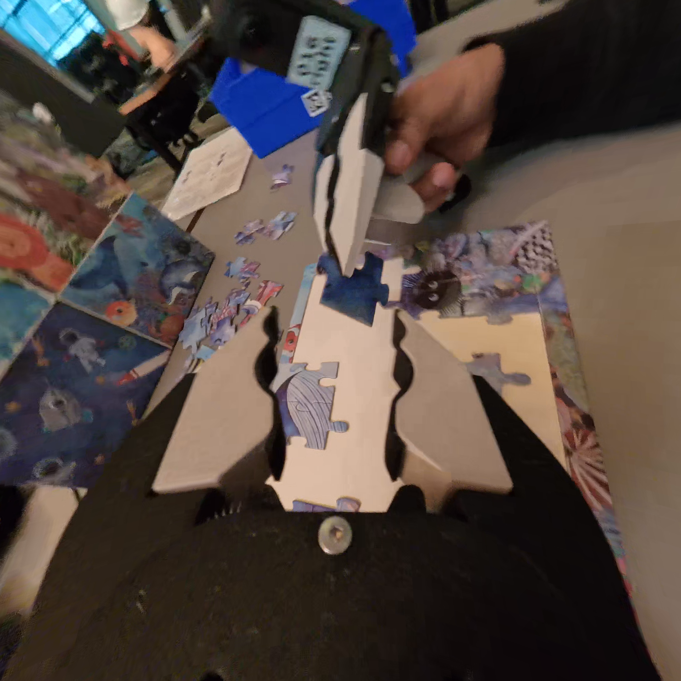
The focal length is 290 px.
I need to know which is nearer the camera, the black spiky fish at column 435, row 291 or the puzzle tray at column 508, row 339. Answer in a sentence.
The nearer one is the puzzle tray.

How much extra depth does point column 170, row 256 have over the table at column 608, row 191? A rough figure will do. Tell me briefly.
By about 6 inches.

In this image, which is closer: point column 200, row 101 or point column 655, row 652? Answer in a sentence.
Point column 655, row 652 is closer.

What's the z-distance of point column 260, row 228 from the camera? A rough figure will do. Answer in a sentence.
I'd say 15 inches.

What depth does the camera see point column 279, row 267 at? A rough figure will do. Answer in a sentence.
It's roughly 13 inches from the lens.

what's the real distance the puzzle tray at column 508, row 339 to the table at column 608, row 191
A rough figure will do. Tell me briefly.
Around 5 inches.

